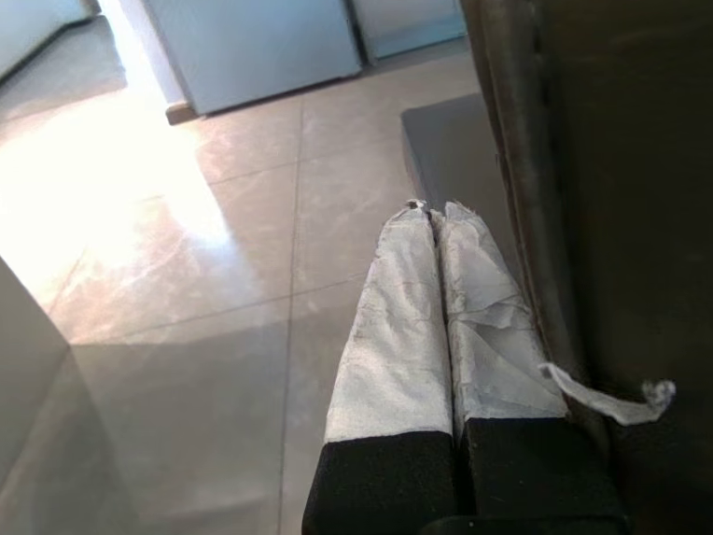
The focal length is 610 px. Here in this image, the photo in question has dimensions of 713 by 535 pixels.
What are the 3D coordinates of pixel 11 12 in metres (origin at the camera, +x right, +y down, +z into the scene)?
(-2.220, -1.646, 3.939)

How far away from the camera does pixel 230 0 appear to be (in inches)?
78.32

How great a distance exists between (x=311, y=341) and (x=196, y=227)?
63.2 cm

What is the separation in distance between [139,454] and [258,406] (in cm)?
21.9

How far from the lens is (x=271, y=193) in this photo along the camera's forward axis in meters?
1.67

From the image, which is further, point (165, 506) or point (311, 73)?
point (311, 73)

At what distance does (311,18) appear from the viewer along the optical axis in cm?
203.5

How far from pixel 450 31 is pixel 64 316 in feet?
5.15

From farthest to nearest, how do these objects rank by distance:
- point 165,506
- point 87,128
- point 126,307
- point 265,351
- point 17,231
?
point 87,128, point 17,231, point 126,307, point 265,351, point 165,506

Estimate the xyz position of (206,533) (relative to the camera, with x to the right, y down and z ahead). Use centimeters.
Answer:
(-22.1, 39.4, 91.1)

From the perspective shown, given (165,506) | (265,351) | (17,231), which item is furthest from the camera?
(17,231)

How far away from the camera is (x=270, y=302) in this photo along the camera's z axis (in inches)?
50.91

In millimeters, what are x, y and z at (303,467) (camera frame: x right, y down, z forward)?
(-80, 311, 954)

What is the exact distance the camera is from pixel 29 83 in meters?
3.43

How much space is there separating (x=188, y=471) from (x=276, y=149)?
110.0 cm

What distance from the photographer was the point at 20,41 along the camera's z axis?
13.093 feet

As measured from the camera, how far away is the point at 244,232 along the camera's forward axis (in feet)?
5.07

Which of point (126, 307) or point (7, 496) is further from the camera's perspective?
point (126, 307)

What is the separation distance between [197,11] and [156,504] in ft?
5.29

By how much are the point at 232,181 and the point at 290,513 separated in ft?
3.66

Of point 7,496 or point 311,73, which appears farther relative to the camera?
point 311,73

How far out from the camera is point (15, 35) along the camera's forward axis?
155.82 inches

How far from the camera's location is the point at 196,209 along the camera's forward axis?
1.72 m
